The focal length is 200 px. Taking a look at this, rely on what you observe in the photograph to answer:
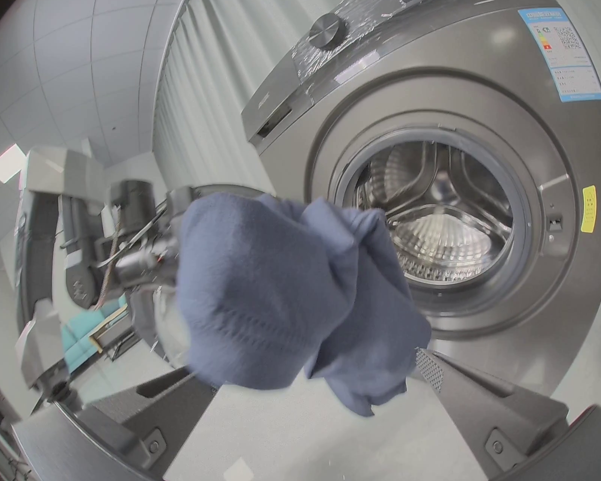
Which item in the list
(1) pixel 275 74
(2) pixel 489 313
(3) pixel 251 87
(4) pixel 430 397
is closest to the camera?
(2) pixel 489 313

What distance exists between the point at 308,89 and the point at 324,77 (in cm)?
3.7

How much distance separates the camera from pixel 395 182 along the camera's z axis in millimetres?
537

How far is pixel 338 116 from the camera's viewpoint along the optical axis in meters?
0.272

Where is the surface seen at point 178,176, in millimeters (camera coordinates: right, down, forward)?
(-1884, -987, 2708)

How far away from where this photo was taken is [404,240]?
589 mm

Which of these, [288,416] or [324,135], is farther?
[288,416]

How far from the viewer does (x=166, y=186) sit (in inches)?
139.84

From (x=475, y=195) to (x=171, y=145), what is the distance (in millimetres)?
3360

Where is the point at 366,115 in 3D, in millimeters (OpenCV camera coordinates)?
(91, -183, 245)

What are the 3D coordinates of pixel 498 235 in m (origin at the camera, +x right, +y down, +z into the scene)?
(0.523, -0.022, 0.365)

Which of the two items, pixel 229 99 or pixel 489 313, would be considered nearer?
pixel 489 313

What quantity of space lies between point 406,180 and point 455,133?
0.355 m

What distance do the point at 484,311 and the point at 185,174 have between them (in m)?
3.080

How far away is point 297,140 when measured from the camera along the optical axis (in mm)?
346

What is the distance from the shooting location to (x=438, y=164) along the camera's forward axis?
0.414 metres

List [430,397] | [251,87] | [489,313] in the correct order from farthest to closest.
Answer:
[251,87]
[430,397]
[489,313]

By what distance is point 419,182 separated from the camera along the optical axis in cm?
47.3

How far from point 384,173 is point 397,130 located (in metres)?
0.361

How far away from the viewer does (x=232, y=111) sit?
118.5 cm

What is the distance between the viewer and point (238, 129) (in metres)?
1.230

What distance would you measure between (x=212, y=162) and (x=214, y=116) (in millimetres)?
461

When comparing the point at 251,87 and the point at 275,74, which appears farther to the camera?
the point at 251,87
